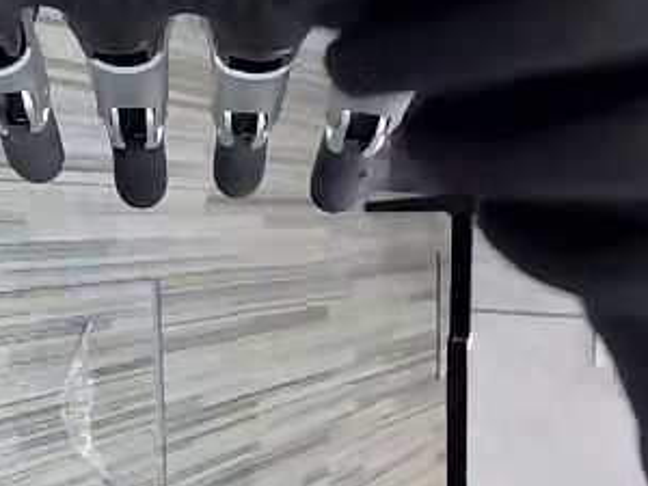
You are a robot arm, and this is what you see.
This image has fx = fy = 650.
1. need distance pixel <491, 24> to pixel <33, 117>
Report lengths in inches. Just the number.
3.9
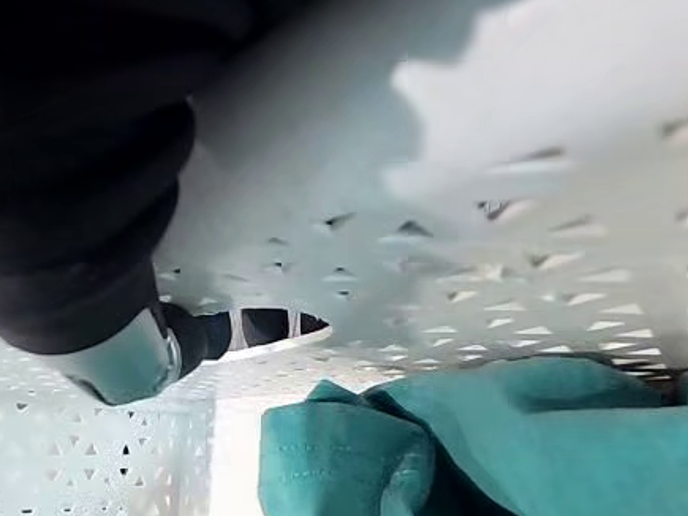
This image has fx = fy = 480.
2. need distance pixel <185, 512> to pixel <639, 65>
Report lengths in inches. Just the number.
11.4
